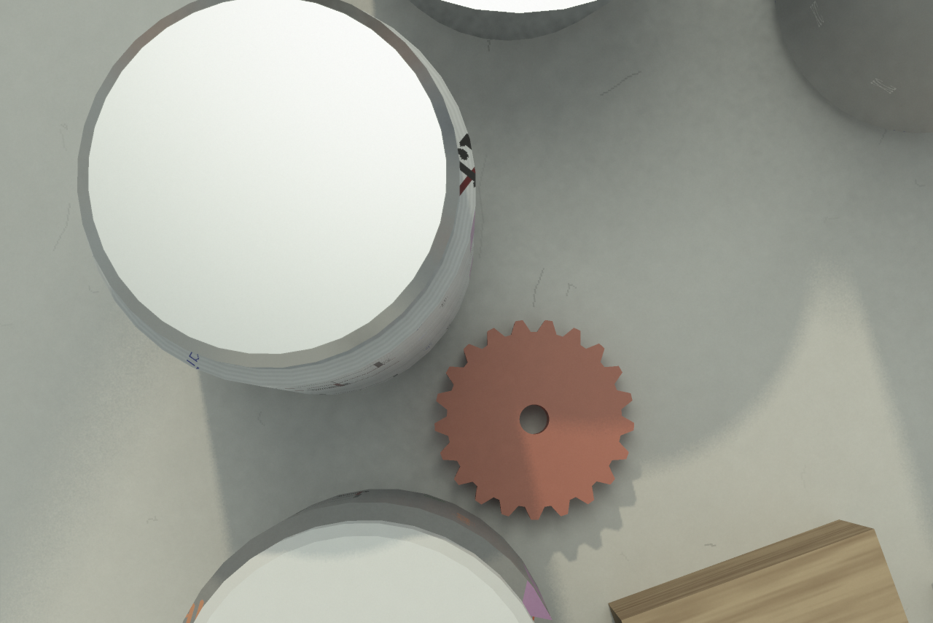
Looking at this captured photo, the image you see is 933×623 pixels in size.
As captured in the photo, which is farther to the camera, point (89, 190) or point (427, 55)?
point (427, 55)

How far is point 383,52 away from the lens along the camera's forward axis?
34.0 cm

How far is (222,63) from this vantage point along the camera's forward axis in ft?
1.114

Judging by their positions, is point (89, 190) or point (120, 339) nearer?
point (89, 190)

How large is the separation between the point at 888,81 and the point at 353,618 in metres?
0.147

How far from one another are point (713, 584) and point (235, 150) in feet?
0.498

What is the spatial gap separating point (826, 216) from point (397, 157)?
0.167m

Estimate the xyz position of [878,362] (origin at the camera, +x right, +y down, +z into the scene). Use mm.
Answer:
(87, 11, 480)

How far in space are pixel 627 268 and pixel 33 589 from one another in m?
0.142

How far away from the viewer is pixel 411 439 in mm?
479

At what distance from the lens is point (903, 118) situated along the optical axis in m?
0.459

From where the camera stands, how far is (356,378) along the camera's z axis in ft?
1.292

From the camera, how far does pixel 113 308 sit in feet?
1.576

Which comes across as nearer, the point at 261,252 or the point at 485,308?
the point at 261,252

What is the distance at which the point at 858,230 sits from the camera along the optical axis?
0.481 m

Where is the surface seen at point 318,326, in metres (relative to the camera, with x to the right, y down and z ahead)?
(-0.022, 0.002, 0.338)

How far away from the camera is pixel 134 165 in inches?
13.34
